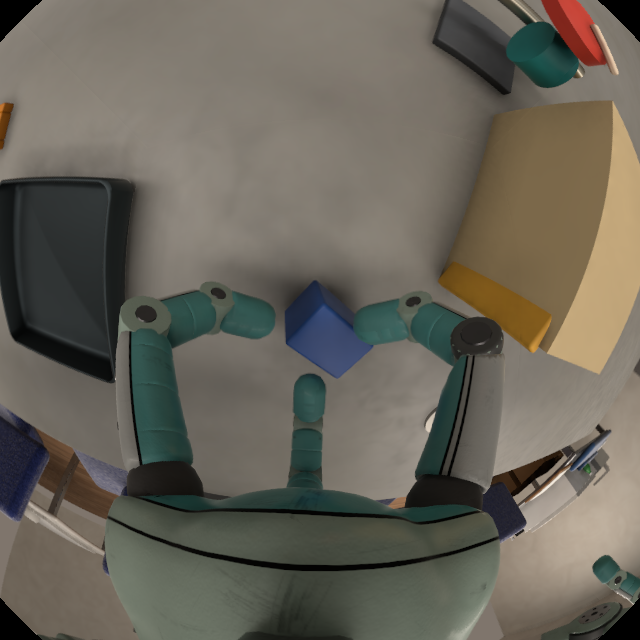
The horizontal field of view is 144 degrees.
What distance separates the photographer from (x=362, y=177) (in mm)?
132

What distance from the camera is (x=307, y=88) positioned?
10.3 centimetres

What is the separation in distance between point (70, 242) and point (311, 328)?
0.181 metres

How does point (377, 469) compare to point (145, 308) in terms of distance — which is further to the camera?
point (377, 469)

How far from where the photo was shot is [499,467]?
394 mm

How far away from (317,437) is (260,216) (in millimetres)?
129

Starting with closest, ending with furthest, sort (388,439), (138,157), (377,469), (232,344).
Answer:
1. (138,157)
2. (232,344)
3. (388,439)
4. (377,469)

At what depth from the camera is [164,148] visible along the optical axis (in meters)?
0.106

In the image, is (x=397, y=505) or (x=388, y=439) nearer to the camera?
(x=388, y=439)

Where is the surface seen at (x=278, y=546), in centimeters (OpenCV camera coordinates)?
(-0.4, 2.3, 1.9)

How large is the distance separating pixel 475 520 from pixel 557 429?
0.728 meters

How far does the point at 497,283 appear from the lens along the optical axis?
0.380 ft

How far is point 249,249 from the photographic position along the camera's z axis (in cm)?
14.3

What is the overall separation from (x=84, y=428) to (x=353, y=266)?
0.348 m

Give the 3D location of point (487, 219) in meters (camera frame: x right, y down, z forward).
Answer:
(0.104, -0.063, 0.127)

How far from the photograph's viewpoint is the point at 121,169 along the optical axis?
10.4cm

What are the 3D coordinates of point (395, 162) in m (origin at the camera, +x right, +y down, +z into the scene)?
(0.046, -0.095, 0.129)

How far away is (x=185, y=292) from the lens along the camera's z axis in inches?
3.39

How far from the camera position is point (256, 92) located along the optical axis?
100 mm

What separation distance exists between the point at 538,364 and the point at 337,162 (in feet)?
1.094

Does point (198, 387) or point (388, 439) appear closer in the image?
point (198, 387)

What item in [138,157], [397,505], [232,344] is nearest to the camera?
[138,157]

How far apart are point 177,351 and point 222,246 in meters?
0.086
